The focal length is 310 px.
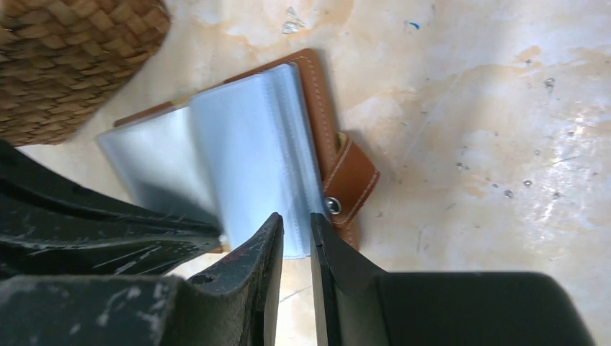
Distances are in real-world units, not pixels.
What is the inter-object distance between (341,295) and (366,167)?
8.9 cm

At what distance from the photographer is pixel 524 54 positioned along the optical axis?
0.363ft

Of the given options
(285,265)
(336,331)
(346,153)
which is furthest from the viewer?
(285,265)

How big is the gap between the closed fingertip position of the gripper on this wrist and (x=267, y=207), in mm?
22

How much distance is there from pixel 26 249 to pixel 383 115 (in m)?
0.170

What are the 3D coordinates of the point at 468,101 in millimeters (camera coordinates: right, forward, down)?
(65, 123, -29)

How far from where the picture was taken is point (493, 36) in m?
0.114

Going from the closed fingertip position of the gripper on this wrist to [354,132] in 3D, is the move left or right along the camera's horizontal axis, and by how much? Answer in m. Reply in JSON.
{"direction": "right", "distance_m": 0.027}

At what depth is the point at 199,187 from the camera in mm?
193

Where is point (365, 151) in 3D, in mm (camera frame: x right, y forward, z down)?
(28, 148, -11)

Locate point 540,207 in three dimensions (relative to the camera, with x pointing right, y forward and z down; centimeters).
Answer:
(9.1, 12.0, 1.2)

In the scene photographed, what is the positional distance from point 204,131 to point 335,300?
132mm

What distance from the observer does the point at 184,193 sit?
0.646ft

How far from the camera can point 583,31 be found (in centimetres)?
10.2

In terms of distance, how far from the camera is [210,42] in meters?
0.176

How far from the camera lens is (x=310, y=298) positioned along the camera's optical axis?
0.614 feet

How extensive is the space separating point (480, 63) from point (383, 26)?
0.137 feet

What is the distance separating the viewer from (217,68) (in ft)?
0.582

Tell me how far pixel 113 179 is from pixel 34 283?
10.24 inches

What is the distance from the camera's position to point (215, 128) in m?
0.169

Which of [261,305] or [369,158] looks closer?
[261,305]

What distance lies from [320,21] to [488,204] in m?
0.109

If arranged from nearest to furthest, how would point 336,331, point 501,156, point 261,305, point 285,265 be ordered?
point 336,331 → point 261,305 → point 501,156 → point 285,265

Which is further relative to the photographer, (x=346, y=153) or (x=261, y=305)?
(x=346, y=153)

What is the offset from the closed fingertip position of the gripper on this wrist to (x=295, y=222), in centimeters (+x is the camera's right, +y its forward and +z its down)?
(-0.2, 1.0, 0.4)

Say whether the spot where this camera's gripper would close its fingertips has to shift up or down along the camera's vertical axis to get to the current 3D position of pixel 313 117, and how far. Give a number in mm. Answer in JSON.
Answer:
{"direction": "up", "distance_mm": 48}
